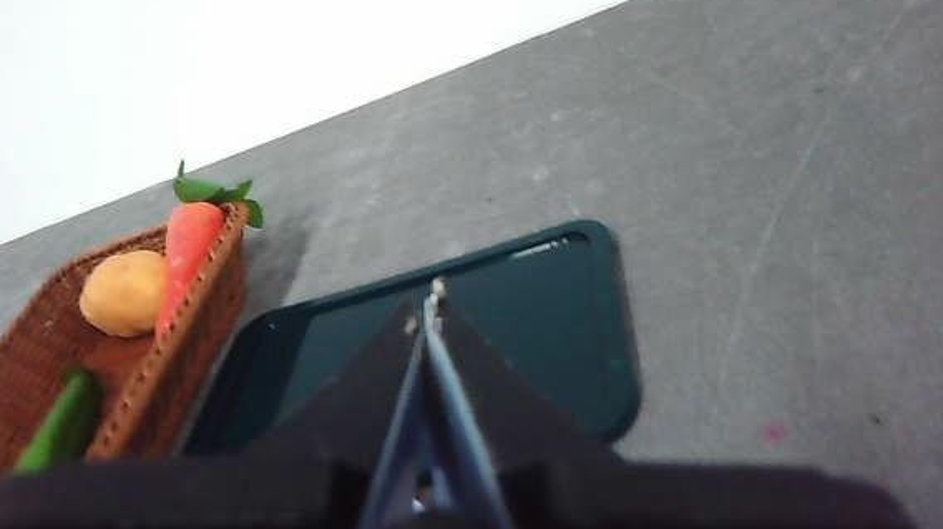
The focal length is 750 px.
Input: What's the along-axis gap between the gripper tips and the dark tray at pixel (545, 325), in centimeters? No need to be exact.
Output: Close to 24 centimeters.
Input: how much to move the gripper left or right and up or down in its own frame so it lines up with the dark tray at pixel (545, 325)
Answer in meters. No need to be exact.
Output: It's 0.06 meters to the right and 0.15 meters down.
